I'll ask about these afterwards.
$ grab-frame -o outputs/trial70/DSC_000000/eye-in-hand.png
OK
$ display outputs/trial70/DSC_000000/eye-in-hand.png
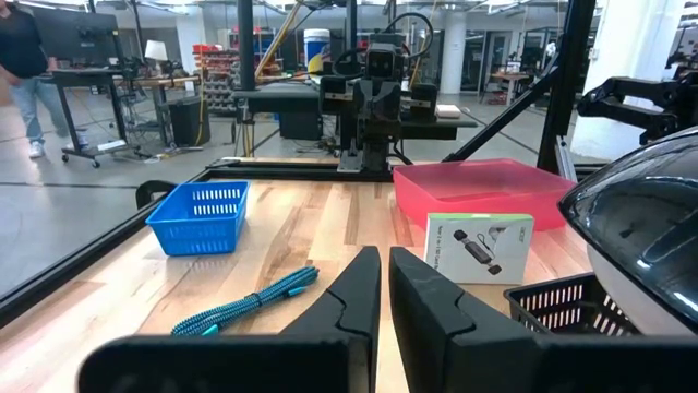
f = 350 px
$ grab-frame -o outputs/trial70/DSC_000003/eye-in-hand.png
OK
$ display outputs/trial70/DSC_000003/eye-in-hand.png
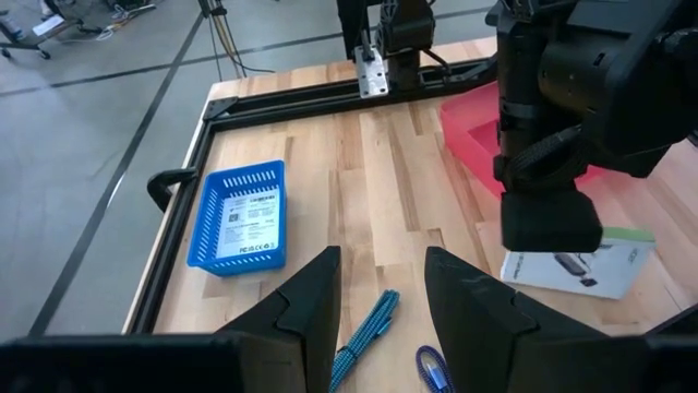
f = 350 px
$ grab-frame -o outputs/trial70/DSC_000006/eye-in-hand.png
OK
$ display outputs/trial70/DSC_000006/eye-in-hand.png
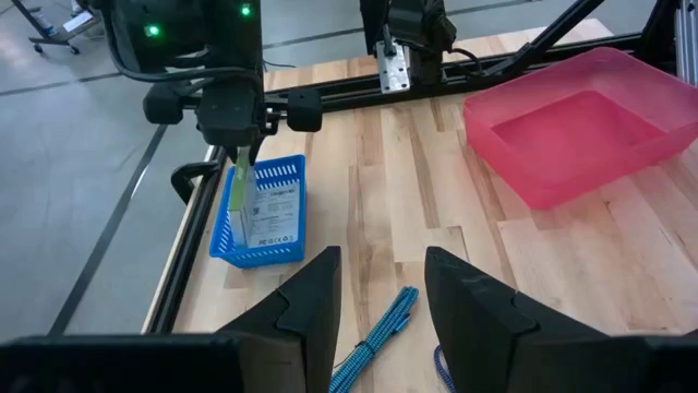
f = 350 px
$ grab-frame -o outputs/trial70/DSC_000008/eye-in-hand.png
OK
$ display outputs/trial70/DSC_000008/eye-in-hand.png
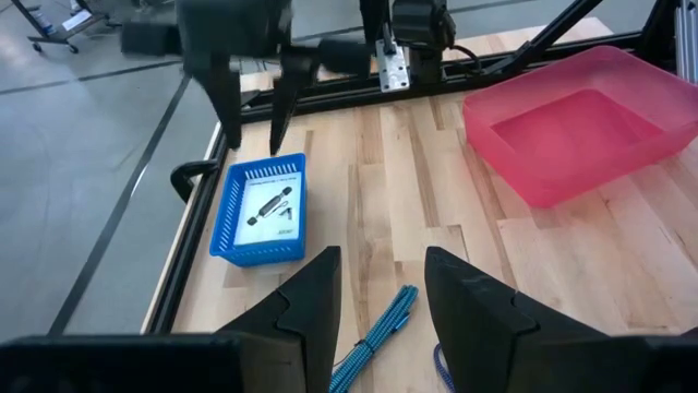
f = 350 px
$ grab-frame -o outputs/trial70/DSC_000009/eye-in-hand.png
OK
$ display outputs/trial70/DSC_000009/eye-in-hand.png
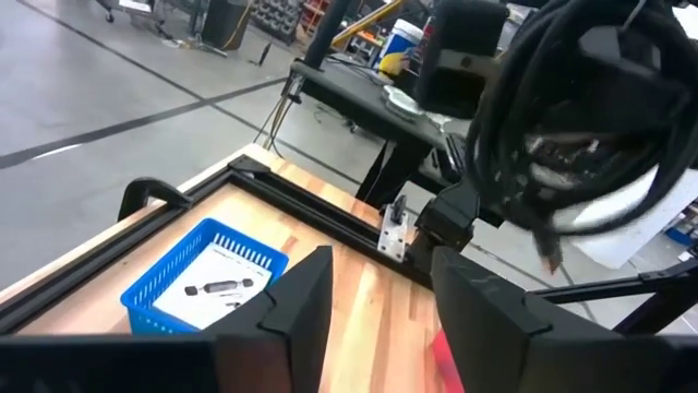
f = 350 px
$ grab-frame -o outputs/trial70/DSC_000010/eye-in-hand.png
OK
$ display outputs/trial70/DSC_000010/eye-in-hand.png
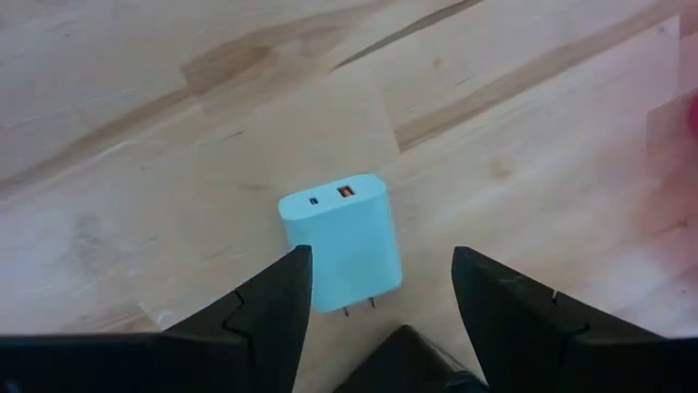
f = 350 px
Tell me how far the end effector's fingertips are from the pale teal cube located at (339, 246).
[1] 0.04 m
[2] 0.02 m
1
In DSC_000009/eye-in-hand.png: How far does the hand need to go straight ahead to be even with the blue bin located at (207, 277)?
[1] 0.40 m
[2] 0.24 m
2
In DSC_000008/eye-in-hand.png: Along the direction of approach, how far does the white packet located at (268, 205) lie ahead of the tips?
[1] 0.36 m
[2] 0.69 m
1
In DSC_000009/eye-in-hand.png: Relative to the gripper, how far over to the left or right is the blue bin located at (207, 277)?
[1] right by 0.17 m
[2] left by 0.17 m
2
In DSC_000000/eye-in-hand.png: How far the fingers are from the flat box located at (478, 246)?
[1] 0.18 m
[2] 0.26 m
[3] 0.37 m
3
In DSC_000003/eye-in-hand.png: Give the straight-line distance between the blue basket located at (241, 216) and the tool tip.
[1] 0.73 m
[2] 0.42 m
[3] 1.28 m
2
